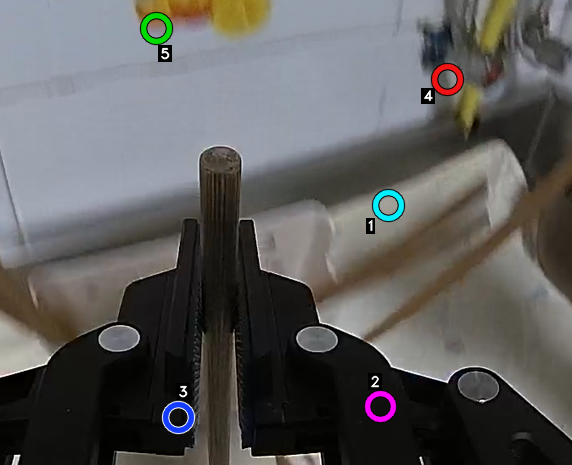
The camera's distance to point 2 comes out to 7.4cm.
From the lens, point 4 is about 50.7cm away.
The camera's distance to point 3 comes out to 7.4cm.
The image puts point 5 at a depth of 30.6cm.
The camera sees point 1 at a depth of 51.5cm.
